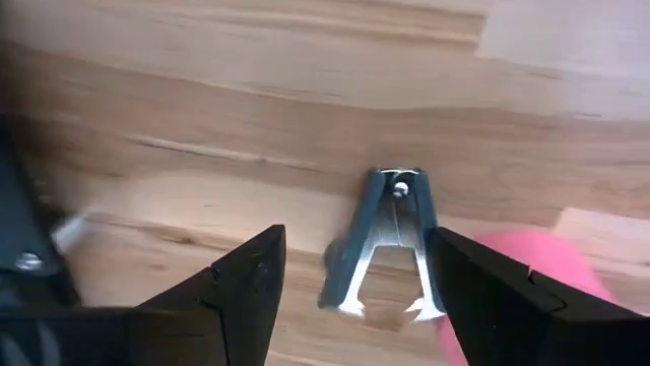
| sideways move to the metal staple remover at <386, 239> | 13 millimetres to the right |
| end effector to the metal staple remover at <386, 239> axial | 18 millimetres |
